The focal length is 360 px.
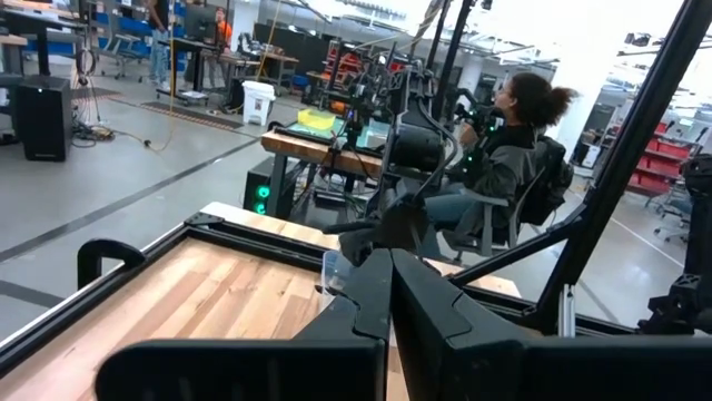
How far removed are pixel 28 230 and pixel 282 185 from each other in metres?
1.518

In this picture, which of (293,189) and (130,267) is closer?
(130,267)

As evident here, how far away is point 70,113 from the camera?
10.201 ft

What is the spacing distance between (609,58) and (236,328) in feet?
18.111

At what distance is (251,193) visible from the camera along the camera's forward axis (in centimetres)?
225.4

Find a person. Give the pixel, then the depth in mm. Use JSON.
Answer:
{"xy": [506, 150], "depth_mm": 1787}

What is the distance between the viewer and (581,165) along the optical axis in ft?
16.355

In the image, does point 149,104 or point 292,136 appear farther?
point 149,104

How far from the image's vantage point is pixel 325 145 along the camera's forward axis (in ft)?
6.014

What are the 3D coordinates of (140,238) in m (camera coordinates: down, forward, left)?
(0.223, 2.248, 1.367)

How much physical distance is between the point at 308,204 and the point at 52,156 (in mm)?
2213

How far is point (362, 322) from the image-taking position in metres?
0.062

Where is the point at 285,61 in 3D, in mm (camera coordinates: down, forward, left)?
(-2079, 5278, 1071)

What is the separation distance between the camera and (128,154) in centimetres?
347.7

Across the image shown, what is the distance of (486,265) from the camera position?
0.680 m

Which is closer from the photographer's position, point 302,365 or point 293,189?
point 302,365

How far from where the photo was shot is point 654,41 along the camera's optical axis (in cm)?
438.0

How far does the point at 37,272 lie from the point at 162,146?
2.393 meters
